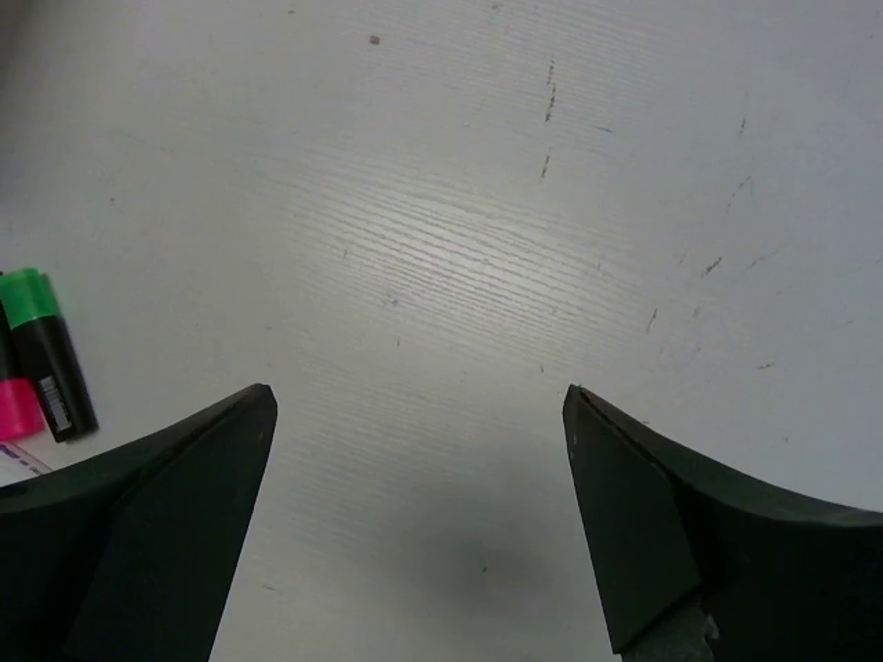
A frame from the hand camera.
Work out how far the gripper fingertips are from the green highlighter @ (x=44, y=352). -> roughly 280 mm
